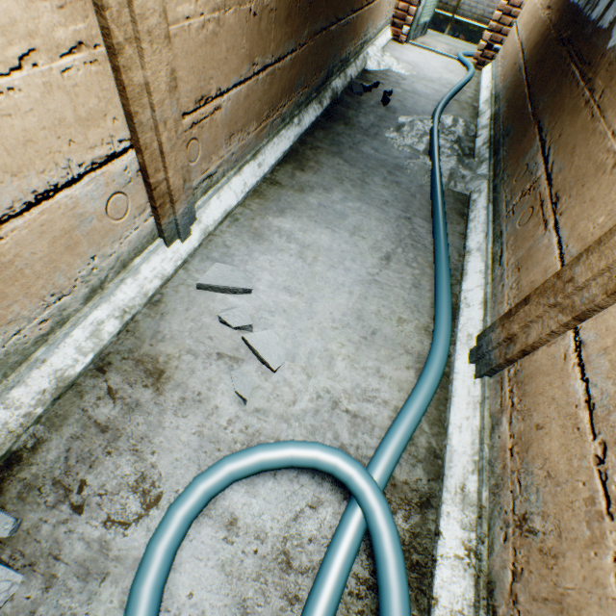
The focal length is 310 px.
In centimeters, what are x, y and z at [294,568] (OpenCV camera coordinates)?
(-5, 87, 103)

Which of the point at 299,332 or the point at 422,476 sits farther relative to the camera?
the point at 299,332

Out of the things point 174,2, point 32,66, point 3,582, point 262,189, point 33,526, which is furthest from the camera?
point 262,189

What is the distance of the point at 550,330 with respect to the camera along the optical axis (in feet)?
3.59

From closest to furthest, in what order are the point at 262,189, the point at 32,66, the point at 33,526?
the point at 32,66 < the point at 33,526 < the point at 262,189

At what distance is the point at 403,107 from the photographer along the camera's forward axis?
137 inches

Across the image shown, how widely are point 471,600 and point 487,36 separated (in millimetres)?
6408

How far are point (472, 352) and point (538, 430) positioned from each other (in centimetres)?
55

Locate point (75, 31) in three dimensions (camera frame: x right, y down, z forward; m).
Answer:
(-0.63, -0.74, 0.83)

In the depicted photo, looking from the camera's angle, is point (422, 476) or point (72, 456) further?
point (422, 476)

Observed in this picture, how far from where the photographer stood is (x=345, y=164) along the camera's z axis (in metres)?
2.56

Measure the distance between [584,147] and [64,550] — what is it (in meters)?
2.57

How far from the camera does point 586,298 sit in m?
0.99

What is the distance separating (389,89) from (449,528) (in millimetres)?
4337

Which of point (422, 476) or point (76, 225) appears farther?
point (422, 476)

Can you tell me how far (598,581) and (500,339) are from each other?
823 millimetres

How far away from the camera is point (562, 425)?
0.93m

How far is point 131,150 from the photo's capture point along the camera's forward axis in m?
1.16

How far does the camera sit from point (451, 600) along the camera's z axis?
3.25 ft

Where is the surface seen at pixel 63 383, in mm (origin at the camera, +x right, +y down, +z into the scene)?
(-944, 291, 1188)

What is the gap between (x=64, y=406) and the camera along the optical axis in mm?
1186

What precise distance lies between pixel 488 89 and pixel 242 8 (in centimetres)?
396

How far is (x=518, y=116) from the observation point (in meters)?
2.51
